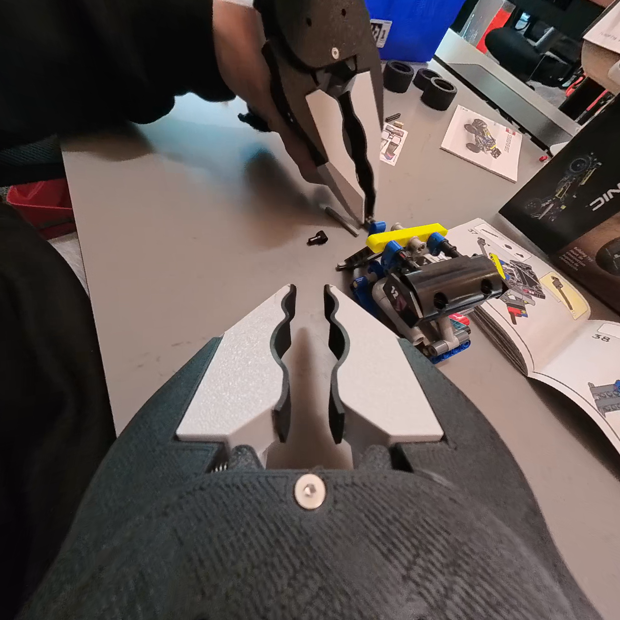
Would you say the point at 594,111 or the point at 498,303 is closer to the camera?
the point at 498,303

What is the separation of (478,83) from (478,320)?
1.681ft

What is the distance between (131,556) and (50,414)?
13.5 cm

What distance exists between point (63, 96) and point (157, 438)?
269mm

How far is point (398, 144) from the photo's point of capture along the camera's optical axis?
1.033 ft

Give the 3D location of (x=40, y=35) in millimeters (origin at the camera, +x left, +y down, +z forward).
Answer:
(169, -172, 163)

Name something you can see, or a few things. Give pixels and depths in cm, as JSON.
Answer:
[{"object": "partly built brick model", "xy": [436, 285], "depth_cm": 12.6}, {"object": "blue bin", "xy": [412, 30], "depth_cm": 40.4}, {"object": "grey rod", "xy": [342, 222], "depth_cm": 23.0}]

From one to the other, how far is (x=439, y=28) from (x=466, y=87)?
97 mm

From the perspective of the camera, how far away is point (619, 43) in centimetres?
28.8

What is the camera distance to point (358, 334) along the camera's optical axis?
96 mm

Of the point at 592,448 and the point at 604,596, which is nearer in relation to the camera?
the point at 604,596

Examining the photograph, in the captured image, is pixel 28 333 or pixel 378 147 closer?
pixel 28 333

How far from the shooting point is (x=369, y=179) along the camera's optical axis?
214mm

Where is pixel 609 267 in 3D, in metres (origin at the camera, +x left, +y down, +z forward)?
(-0.269, -0.038, 0.233)

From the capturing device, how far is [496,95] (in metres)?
0.456

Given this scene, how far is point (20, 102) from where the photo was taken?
179 mm

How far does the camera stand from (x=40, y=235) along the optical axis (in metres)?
0.203

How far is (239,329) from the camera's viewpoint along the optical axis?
0.098 m
